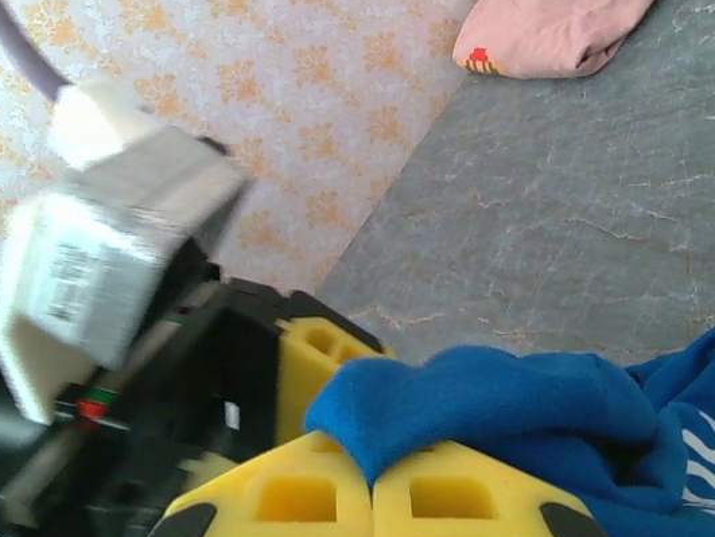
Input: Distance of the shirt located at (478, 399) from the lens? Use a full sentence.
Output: The scene depth at the shirt located at (478, 399) is 3.3 inches.
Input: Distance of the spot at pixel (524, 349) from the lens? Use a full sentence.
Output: The scene depth at the spot at pixel (524, 349) is 15.0 inches.
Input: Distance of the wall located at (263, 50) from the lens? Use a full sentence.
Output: The scene depth at the wall located at (263, 50) is 24.6 inches.
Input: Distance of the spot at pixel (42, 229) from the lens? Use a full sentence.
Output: The scene depth at the spot at pixel (42, 229) is 3.8 inches.
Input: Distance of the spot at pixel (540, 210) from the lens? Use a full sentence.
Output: The scene depth at the spot at pixel (540, 210) is 17.2 inches.
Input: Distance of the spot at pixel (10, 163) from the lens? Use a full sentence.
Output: The scene depth at the spot at pixel (10, 163) is 21.8 inches.
